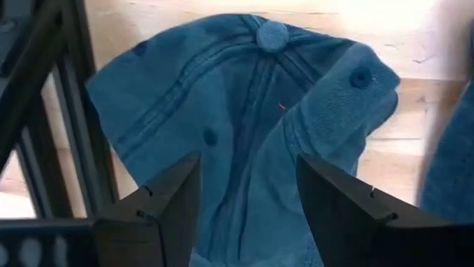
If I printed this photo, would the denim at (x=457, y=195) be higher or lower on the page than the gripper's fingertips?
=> The denim at (x=457, y=195) is lower in the photo.
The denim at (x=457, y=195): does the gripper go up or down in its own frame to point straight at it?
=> For pointing at the denim at (x=457, y=195), the required vertical shift in the tool frame is down.
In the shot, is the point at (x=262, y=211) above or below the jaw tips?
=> The point at (x=262, y=211) appears below the jaw tips in the shot.
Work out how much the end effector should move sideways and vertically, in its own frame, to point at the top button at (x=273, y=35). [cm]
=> It's 1.8 cm to the right and 4.5 cm up in the gripper's frame.
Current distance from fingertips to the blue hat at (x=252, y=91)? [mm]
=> 69 mm from the fingertips.
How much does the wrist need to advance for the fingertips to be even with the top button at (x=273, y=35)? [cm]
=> It's 6.8 cm.
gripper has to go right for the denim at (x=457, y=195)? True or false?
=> true
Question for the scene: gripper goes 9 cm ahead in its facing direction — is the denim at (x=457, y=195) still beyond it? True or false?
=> false
